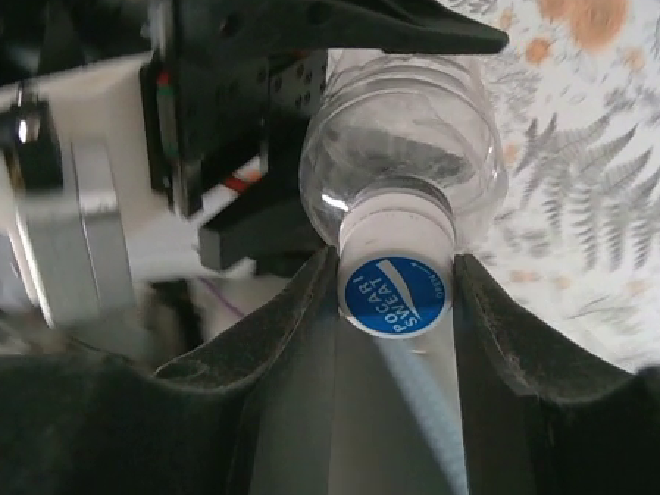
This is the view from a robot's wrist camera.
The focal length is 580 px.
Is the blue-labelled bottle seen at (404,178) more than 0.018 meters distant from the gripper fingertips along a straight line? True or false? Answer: true
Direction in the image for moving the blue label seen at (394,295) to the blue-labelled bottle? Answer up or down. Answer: up
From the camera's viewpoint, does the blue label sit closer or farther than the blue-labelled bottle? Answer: closer
